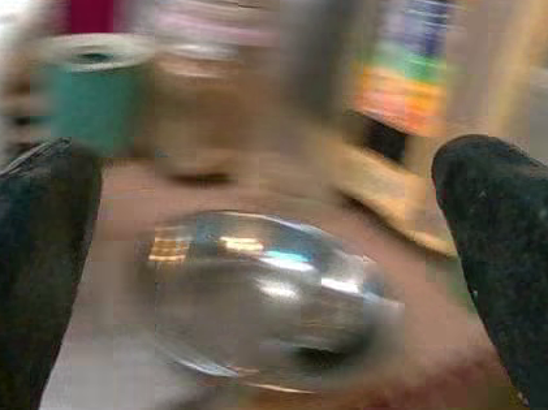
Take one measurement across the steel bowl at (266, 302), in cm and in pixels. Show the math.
Real span ≈ 14.7 cm
Edges: (140, 274), (397, 331)
Apparent span = √((397 − 140)² + (331 − 274)²) = 263 px
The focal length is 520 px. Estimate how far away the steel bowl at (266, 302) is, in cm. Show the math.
Depth = focal length × real span ÷ apparent span = 520 × 14.7 ÷ 263 = 29.1 cm
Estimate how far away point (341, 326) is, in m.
0.29
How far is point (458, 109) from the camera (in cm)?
36.2
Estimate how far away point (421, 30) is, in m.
0.39
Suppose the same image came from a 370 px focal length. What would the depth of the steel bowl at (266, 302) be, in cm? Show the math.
Depth = focal length × real span ÷ apparent span = 370 × 14.7 ÷ 263 = 20.7 cm
